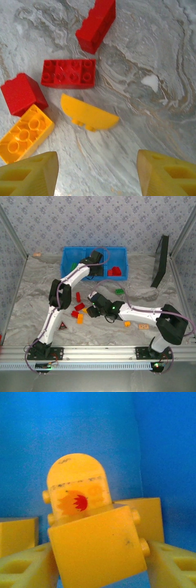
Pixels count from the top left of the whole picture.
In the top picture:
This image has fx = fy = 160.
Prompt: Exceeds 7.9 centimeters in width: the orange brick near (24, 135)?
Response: no

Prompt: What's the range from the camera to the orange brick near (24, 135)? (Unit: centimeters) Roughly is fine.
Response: 17 centimeters

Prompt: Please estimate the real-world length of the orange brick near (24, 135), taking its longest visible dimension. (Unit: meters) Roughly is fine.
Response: 0.06 meters

